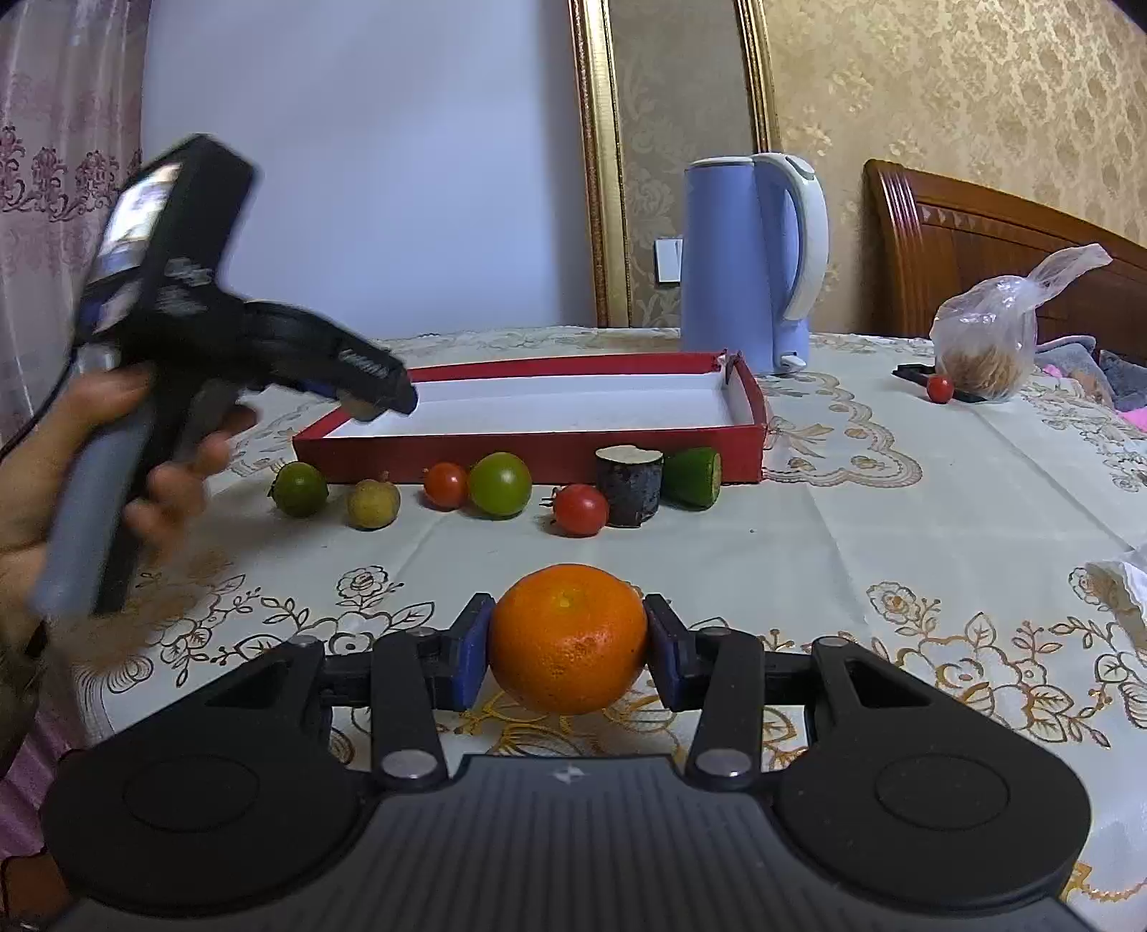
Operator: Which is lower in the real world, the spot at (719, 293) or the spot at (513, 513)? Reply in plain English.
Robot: The one that's lower is the spot at (513, 513).
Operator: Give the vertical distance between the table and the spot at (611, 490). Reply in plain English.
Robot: Relative to the table, the height of the spot at (611, 490) is 17 mm.
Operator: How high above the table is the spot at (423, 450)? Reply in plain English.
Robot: The spot at (423, 450) is 24 mm above the table.
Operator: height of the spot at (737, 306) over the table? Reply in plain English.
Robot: Measured up from the table, the spot at (737, 306) is at 68 mm.
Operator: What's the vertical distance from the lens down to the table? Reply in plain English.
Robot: The lens's height over the table is 139 mm.
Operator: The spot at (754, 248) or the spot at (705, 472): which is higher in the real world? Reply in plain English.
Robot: The one that's higher is the spot at (754, 248).
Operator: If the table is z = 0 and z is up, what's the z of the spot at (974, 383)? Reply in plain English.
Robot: Relative to the table, the height of the spot at (974, 383) is 19 mm.
